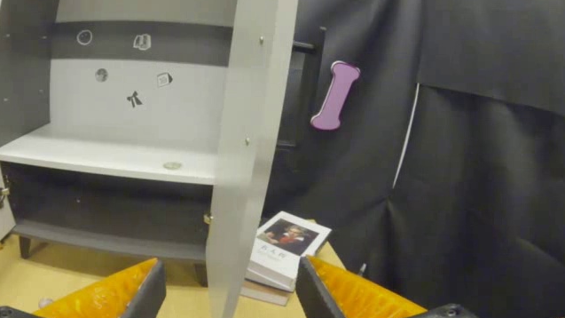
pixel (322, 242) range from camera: 745 millimetres
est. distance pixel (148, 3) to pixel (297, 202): 981 millimetres
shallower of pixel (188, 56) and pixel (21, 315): pixel (21, 315)
